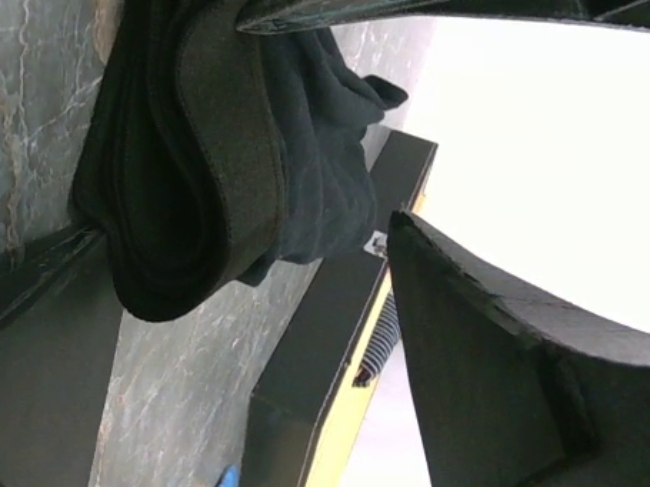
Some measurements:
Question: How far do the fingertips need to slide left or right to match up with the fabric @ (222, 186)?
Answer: Something like 0.7 cm left.

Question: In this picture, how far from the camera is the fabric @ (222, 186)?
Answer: 13.2 cm or so.

